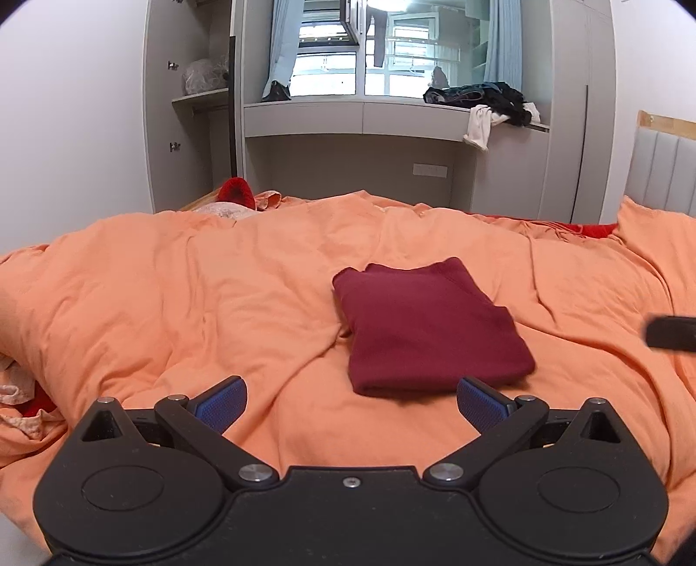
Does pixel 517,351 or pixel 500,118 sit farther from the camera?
pixel 500,118
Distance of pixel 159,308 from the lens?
0.42 metres
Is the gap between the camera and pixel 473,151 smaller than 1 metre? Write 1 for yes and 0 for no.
0
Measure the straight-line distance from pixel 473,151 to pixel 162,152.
1.94 metres
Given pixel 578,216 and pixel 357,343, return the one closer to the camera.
pixel 357,343
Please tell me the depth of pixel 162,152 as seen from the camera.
1.65 metres
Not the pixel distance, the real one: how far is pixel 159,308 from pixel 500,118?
1.85 metres
